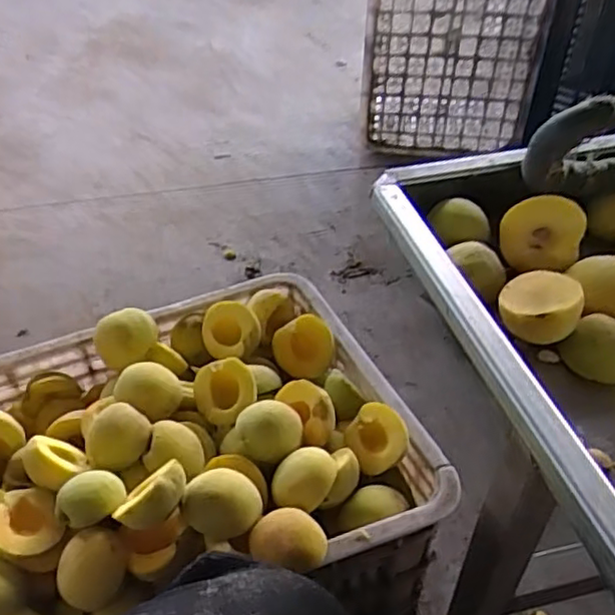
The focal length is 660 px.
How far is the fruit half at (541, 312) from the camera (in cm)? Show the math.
Endpoints: (497, 307), (584, 307)
True size ≈ 6.5 cm
Size in pixels = 584 - 497 = 87 px
Depth = focal length × true size / size in pixels = 660 × 6.5 / 87 = 49.3 cm
